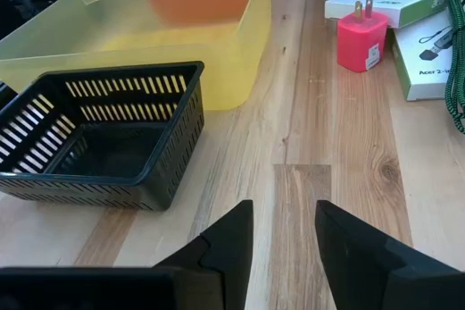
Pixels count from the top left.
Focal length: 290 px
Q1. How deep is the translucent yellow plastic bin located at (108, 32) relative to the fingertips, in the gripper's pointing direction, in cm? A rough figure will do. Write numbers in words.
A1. Thirty-four centimetres.

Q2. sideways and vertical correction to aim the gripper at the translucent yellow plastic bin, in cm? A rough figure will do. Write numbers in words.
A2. Left by twenty-two centimetres; up by nine centimetres.

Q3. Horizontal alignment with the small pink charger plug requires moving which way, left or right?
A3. Right.

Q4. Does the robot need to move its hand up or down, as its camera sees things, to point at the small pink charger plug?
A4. Up.

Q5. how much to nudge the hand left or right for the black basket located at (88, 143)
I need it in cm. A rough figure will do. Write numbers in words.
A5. Left by sixteen centimetres.

